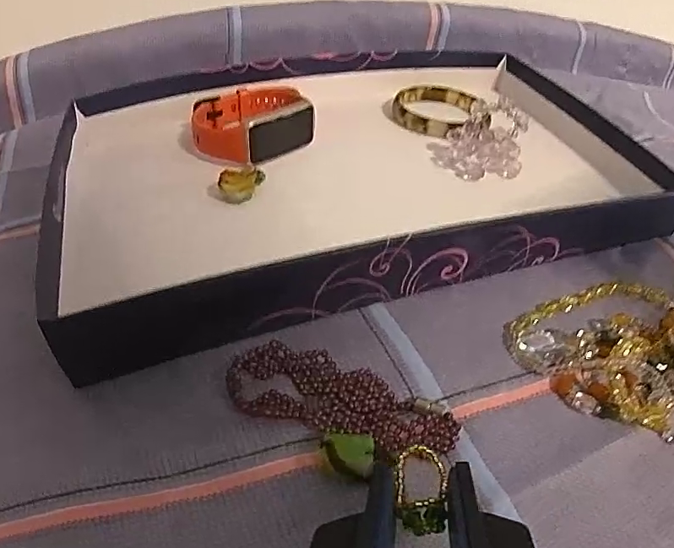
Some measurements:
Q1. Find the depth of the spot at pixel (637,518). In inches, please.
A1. It's roughly 5 in from the lens.

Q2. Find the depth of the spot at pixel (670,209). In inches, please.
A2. It's roughly 9 in from the lens.

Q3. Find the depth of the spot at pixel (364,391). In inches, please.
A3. It's roughly 6 in from the lens.

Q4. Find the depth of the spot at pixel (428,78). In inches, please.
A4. It's roughly 13 in from the lens.

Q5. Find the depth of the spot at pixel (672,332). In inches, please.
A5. It's roughly 7 in from the lens.

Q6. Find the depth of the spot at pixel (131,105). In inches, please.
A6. It's roughly 11 in from the lens.

